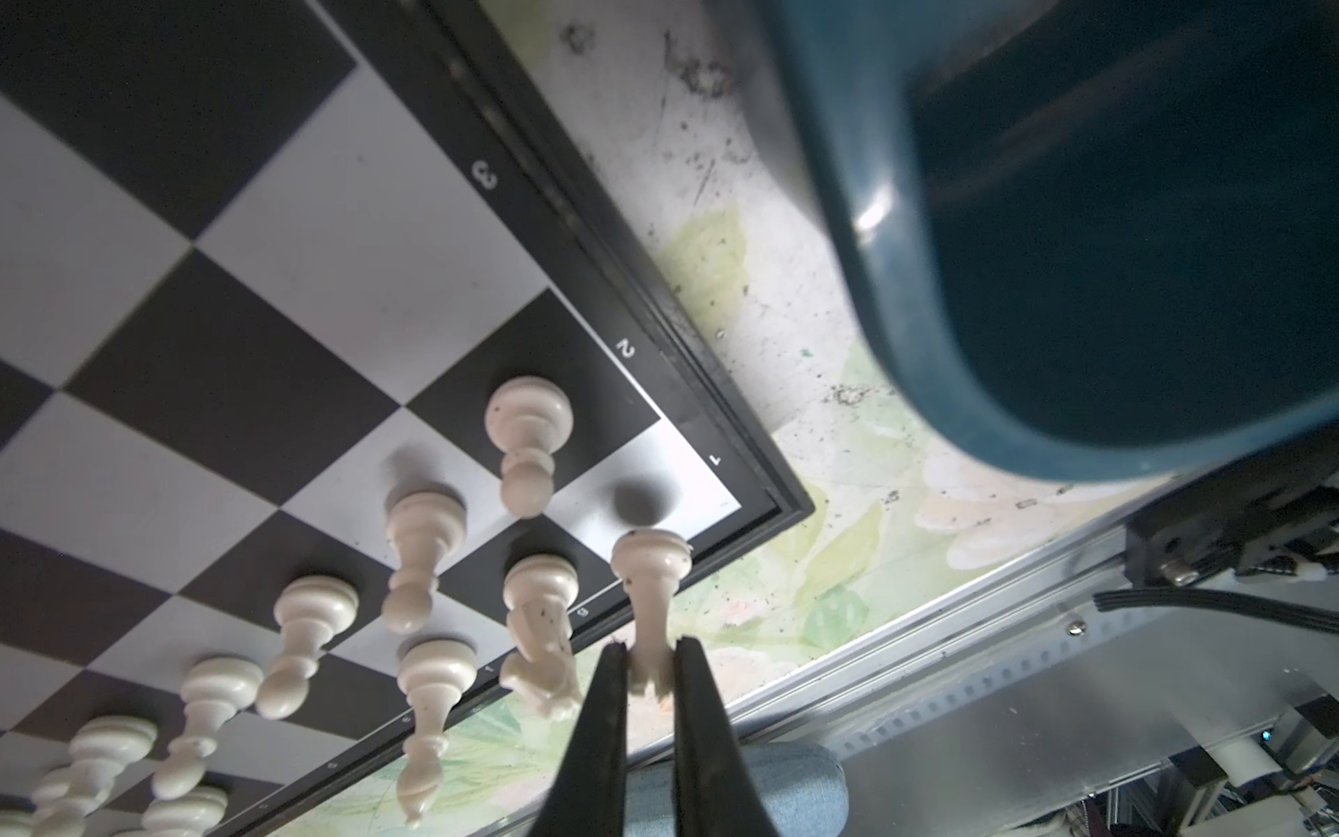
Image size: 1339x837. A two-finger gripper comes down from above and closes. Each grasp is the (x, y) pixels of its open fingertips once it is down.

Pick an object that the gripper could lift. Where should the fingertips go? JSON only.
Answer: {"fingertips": [[430, 413], [623, 425]]}

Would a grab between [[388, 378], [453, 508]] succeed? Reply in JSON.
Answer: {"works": false, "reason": "finger_hits_object"}

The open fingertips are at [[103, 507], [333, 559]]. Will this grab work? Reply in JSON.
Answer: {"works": false, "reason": "misses"}

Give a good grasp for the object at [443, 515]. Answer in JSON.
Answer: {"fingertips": [[379, 585], [476, 488]]}

